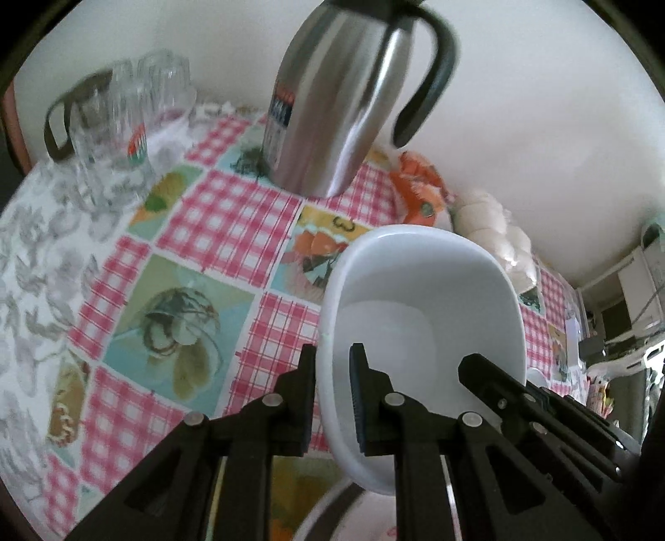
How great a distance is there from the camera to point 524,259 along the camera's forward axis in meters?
0.284

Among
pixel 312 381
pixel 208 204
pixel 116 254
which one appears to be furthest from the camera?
pixel 208 204

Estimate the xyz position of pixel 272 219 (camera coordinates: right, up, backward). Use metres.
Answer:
(-0.063, 0.070, -0.258)

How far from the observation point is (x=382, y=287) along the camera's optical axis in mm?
135

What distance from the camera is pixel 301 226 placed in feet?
0.878

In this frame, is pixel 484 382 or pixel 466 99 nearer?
pixel 484 382

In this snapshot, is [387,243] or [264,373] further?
[264,373]

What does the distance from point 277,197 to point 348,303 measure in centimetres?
19.1

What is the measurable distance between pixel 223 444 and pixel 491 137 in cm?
50.2

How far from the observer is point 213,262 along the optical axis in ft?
0.721

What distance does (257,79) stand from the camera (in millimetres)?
305

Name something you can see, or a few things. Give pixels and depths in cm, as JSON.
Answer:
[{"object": "white squarish bowl", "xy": [420, 299], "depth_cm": 14.3}]

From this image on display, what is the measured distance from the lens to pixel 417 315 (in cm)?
14.9

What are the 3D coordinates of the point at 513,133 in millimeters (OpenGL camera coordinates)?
(312, 262, -294)

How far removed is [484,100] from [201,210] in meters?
0.437

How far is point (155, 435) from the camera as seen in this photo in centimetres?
14.2

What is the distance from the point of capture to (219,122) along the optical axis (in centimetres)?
30.2

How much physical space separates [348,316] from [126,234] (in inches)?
9.47
